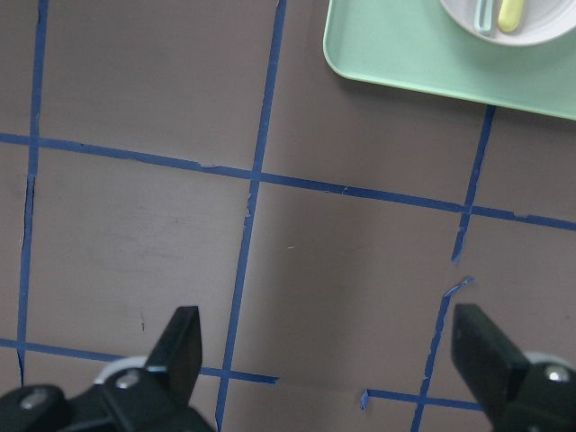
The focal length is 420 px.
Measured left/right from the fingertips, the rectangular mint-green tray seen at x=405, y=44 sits 9.5 centimetres right.
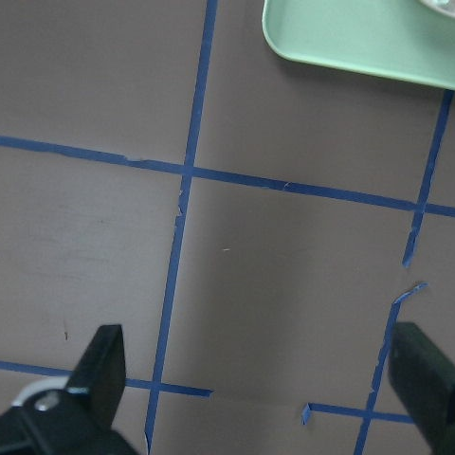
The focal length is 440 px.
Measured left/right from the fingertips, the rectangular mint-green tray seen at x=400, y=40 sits 14.6 centimetres right.
